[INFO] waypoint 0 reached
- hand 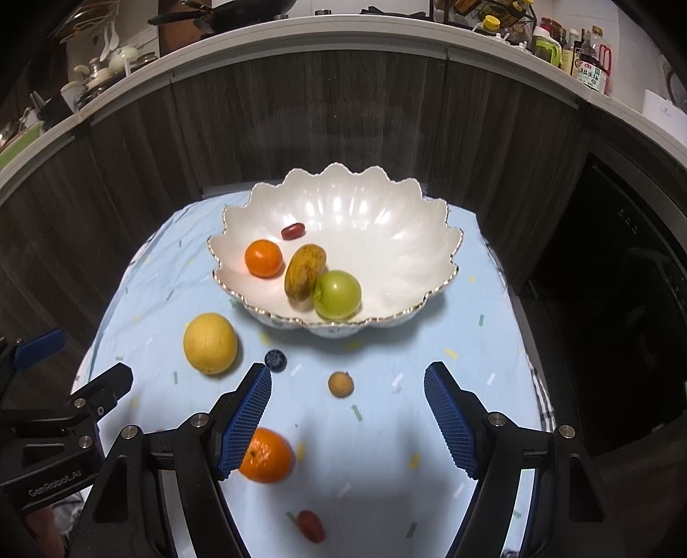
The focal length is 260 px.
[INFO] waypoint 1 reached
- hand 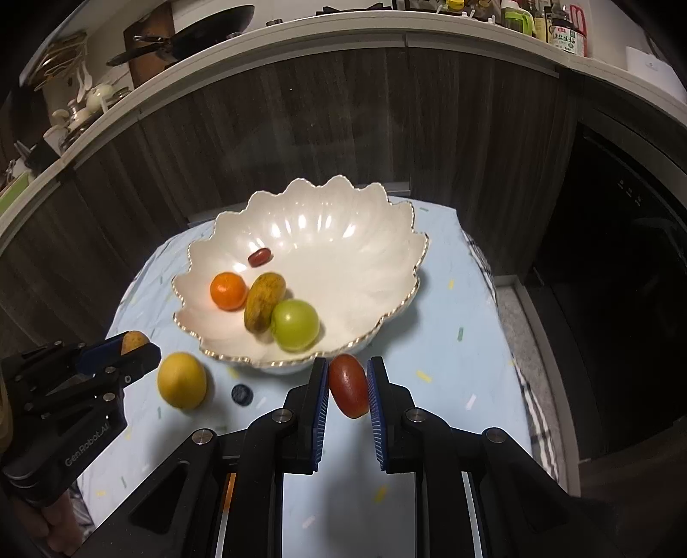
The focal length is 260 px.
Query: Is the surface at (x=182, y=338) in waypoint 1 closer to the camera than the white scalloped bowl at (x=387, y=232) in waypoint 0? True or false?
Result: True
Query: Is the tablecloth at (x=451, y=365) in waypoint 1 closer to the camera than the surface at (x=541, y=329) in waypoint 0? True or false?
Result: True
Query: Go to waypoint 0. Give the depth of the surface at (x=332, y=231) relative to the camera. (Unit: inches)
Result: 14.4 inches
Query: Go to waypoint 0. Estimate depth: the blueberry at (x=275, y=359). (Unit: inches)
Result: 9.4 inches
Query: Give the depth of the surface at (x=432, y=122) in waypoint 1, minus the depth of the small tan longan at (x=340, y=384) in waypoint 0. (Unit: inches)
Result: 8.4 inches
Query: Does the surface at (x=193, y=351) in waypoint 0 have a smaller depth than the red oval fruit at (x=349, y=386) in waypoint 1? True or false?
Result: False
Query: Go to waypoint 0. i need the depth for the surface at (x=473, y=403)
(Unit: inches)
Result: 3.2 inches
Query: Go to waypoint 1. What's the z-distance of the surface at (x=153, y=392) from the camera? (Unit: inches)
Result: 9.4 inches
